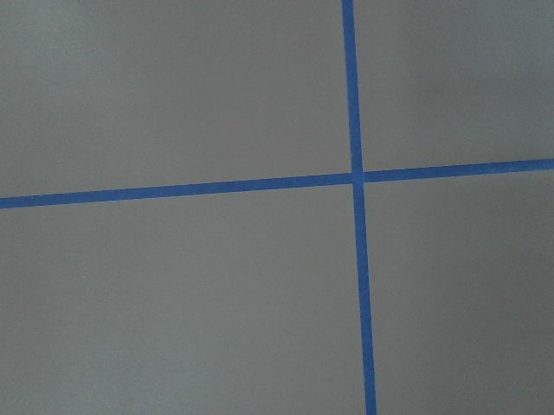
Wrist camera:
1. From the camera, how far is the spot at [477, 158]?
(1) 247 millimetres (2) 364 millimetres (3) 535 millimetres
2
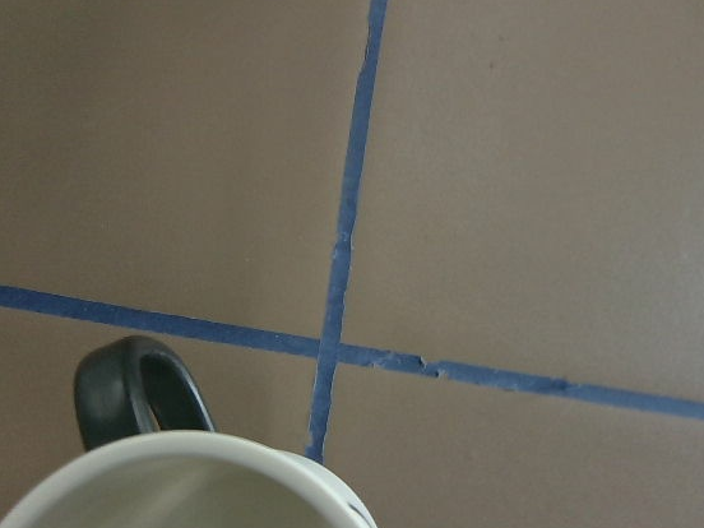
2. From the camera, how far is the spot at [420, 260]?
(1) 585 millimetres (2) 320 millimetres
2
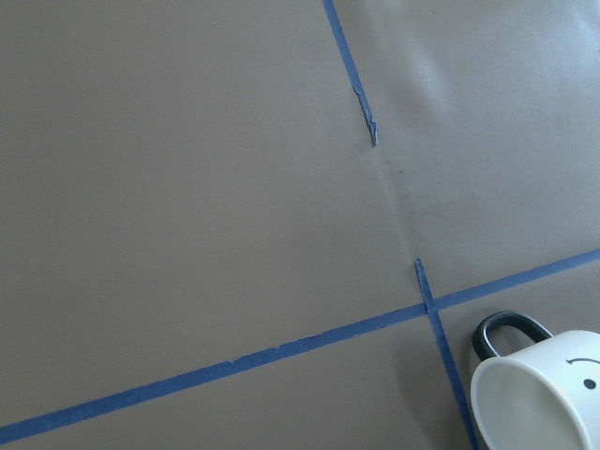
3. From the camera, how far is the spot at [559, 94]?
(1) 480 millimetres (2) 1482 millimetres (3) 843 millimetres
1
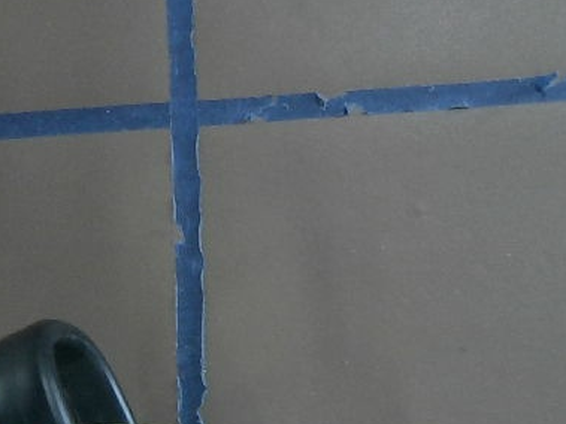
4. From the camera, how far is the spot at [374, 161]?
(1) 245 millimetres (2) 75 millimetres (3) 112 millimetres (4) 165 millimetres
1
